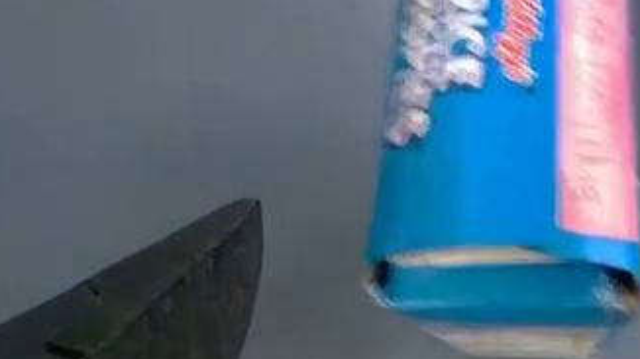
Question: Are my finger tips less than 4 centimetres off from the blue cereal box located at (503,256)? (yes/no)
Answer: yes

